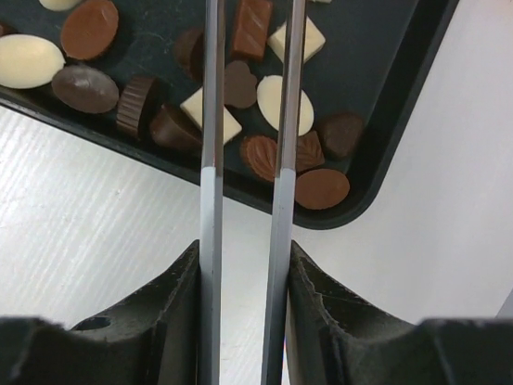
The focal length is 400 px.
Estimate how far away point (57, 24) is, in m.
0.23
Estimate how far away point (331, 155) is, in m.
0.25
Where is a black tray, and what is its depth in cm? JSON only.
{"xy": [382, 21], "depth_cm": 25.6}
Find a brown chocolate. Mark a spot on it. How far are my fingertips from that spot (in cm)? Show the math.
Where the fingertips would meet: pixel (244, 247), depth ≈ 15.0 cm
Brown chocolate: pixel (323, 184), depth ≈ 24.4 cm
Ahead = object depth - fingertip depth = 24.4 - 15.0 = 9.4 cm
Right of the fingertips ≈ 4.7 cm
Down from the fingertips ≈ -2.8 cm
Distance = √(ahead² + right² + down²) = √(9.4² + 4.7² + (-2.8)²) = 10.9 cm
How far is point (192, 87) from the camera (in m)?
0.24
